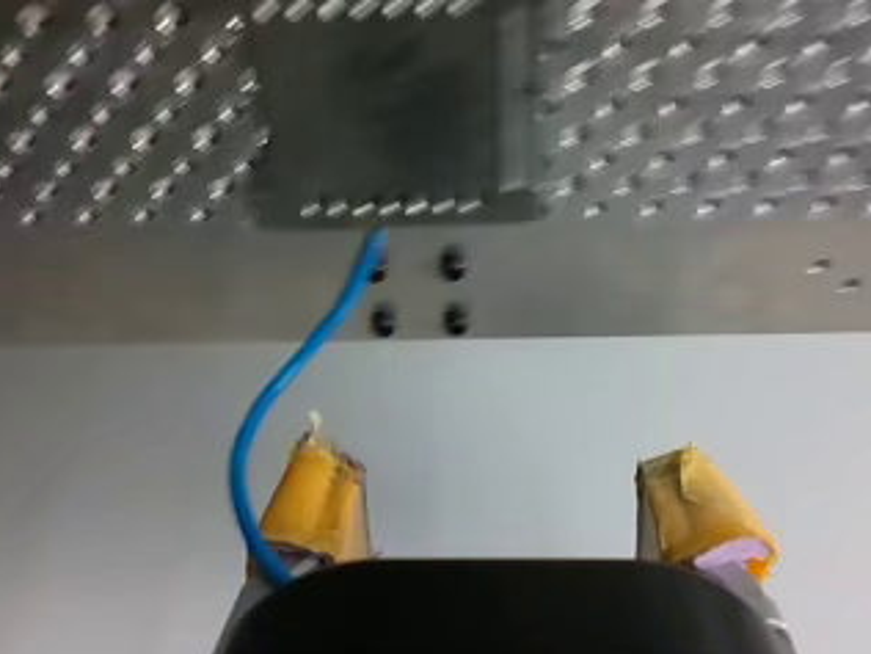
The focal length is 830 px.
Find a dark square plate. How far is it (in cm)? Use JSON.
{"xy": [387, 125], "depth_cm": 26.9}
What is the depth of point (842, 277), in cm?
32.3
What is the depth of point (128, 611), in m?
0.550
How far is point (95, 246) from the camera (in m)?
0.306
